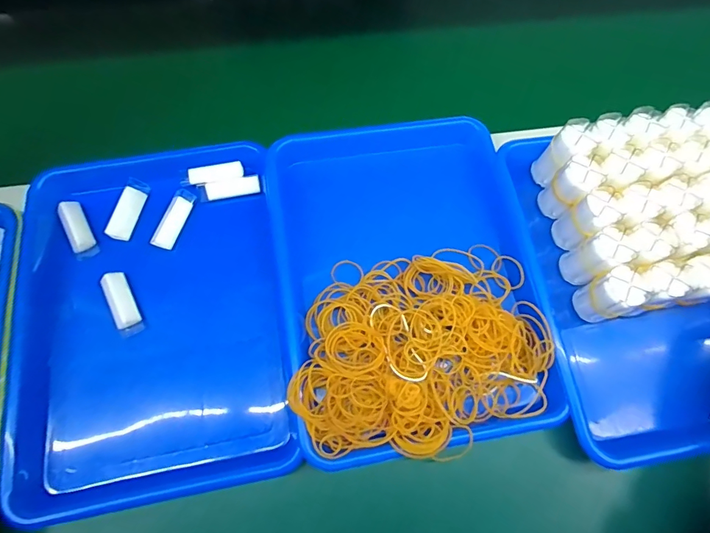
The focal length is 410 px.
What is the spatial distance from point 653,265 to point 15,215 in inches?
23.93

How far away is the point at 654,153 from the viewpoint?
383mm

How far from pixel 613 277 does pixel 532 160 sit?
0.570 feet

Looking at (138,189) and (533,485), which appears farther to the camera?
(138,189)

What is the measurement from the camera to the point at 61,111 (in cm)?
66.1

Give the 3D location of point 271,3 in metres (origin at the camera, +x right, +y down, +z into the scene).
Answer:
(-0.150, -0.473, 0.753)

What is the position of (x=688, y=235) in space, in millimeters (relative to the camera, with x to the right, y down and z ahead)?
(299, -27, 356)

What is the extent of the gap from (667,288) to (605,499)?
7.88 inches

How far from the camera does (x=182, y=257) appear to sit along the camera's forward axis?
431 millimetres

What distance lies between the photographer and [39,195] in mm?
430

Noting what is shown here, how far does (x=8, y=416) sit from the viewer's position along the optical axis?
356 mm

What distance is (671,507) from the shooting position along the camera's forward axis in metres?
0.350

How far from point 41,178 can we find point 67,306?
0.452 feet

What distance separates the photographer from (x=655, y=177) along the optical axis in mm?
384

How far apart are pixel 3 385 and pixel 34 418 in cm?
3.8

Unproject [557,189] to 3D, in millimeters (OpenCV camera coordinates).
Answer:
(205, -77, 407)

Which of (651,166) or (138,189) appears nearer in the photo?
(651,166)

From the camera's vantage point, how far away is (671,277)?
342 millimetres

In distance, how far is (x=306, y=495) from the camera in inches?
14.71

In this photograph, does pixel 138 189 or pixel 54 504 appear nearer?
pixel 54 504

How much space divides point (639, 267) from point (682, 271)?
0.039 meters
